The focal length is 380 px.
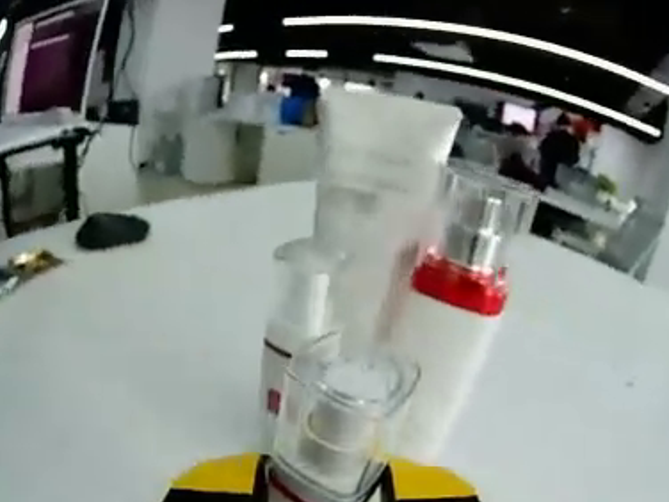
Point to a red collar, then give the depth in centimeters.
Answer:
[461, 285], 13.2 centimeters

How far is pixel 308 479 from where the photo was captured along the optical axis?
0.269 ft

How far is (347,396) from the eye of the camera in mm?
81

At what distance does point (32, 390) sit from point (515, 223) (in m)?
0.294

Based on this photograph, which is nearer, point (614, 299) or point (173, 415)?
point (173, 415)

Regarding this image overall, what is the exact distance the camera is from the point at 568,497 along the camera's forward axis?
6.77 inches

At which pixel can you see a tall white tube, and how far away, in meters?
(381,180), 0.153 meters

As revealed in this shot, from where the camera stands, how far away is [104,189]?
70.04 inches

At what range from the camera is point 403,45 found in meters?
3.931

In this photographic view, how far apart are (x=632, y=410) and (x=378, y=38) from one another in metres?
4.591

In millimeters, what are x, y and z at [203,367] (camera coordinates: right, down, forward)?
(-93, 82, 248)

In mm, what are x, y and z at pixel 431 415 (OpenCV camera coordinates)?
(42, 69, 146)

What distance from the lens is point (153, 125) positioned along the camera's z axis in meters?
3.654

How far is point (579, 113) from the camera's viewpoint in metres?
3.405

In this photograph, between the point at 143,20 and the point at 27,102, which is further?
the point at 143,20

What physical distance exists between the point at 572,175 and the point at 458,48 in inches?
75.56

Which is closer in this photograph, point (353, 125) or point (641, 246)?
point (353, 125)

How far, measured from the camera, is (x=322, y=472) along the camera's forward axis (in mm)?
81

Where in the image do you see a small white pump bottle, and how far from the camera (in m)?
(299, 312), 0.149 m

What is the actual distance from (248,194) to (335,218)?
58.4cm
